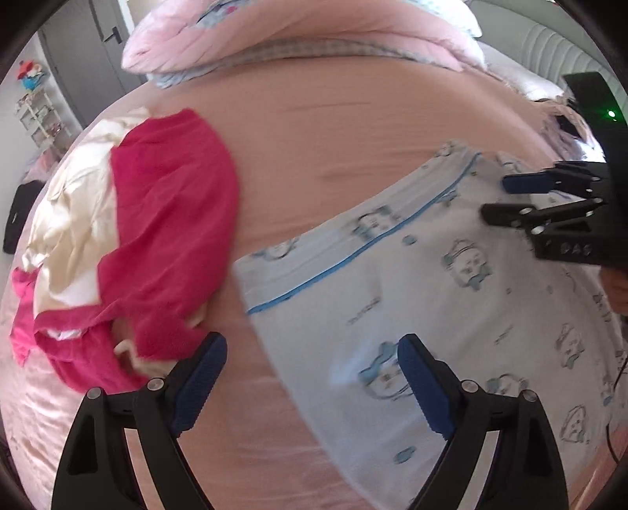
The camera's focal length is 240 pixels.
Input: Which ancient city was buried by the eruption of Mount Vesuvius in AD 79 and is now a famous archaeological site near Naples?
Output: The city was Pompeii.
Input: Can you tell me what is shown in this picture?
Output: A robot's wrist or gripper camera looks over a pink-covered bed with a bright pink and cream piece of clothing, a white cloth printed with cartoon figures, folded bedding at the back, and another black gripper at the right.
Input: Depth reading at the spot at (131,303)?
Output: About 10.6 centimeters from the camera.
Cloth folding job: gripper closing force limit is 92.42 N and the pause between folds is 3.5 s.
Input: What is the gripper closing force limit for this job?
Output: The gripper closing force limit is 92.42 N.
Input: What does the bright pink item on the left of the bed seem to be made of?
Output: Soft fabric
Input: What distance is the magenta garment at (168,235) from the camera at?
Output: The magenta garment at (168,235) sits about 13.7 centimeters away.
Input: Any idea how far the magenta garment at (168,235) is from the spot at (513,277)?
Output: 23.0 centimeters or so.
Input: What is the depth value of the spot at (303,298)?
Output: 12.9 centimeters from the camera.
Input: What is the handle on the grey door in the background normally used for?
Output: It is used to open and close the door.
